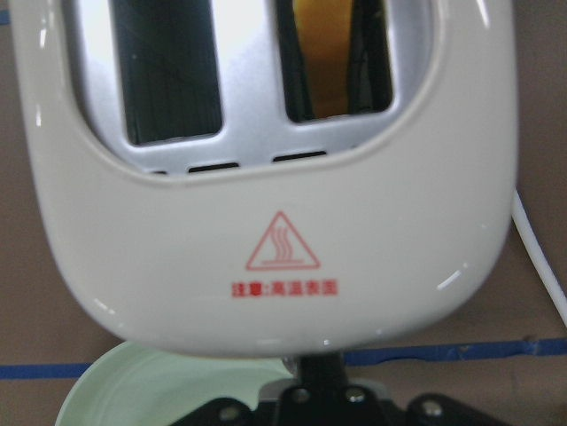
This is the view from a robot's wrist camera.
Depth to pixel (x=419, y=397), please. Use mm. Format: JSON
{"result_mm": 110}

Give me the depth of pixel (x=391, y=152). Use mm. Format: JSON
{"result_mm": 93}

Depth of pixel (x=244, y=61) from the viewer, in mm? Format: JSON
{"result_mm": 102}

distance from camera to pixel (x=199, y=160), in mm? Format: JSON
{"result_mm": 104}

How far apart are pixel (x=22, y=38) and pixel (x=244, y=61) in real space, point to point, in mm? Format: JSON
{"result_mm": 60}

